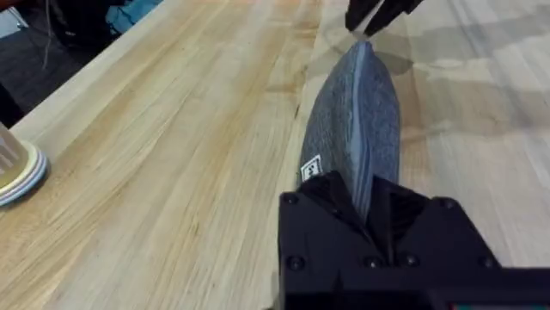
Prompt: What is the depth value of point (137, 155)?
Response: Seen from the camera, point (137, 155) lies at a depth of 0.317 metres.

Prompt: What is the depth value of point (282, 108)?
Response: Seen from the camera, point (282, 108) lies at a depth of 0.363 metres.

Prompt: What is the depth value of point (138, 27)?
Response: Seen from the camera, point (138, 27) lies at a depth of 0.535 metres.

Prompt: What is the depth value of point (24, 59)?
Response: Seen from the camera, point (24, 59) lies at a depth of 2.180 metres.

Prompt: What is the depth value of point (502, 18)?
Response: Seen from the camera, point (502, 18) lies at a depth of 0.506 metres.

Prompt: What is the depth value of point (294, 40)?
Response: Seen from the camera, point (294, 40) lies at a depth of 0.480 metres.

